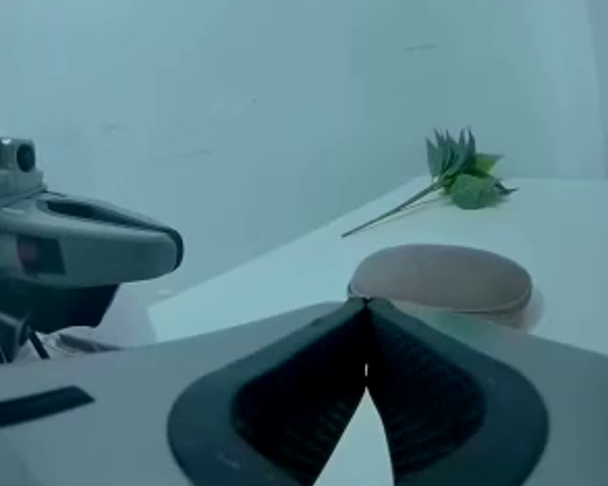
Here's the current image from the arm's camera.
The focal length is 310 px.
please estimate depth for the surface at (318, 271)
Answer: Roughly 16.9 inches.
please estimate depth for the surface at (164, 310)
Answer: Roughly 16.7 inches.
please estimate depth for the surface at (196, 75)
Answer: Roughly 32.3 inches.
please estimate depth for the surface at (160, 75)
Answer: Roughly 33.6 inches.
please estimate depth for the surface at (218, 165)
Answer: Roughly 36.1 inches.
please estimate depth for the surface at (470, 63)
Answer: Roughly 23.5 inches.
